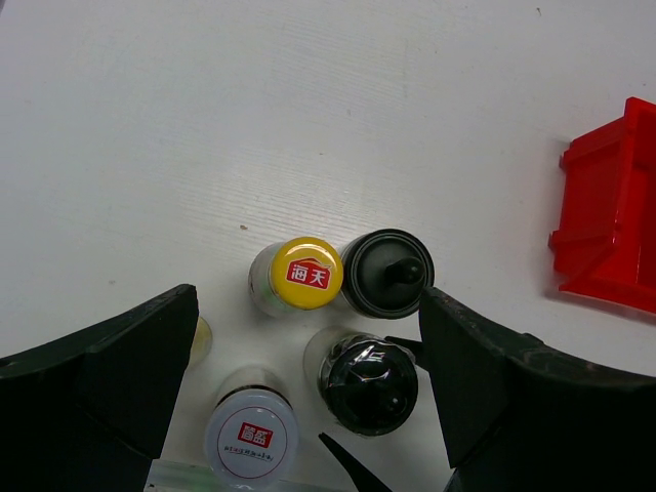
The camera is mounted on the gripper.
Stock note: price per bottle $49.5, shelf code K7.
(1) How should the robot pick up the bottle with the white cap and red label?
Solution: Grip it gently by its sides and keep it upright, taking care not to knock the bottles next to it.
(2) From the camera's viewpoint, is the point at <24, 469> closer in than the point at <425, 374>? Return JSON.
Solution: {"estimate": true}
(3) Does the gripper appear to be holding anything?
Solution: No, its black jaws are open and don't appear to be gripping anything.
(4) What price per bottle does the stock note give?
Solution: $49.5
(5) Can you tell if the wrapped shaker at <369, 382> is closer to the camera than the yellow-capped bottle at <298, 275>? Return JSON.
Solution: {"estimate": false}
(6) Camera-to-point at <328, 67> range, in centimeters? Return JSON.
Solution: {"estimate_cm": 39.3}
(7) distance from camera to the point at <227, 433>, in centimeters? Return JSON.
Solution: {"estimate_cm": 25.1}
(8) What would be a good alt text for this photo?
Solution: Open black gripper jaws over a group of small capped bottles on a pale surface, with a red bin off to the side.
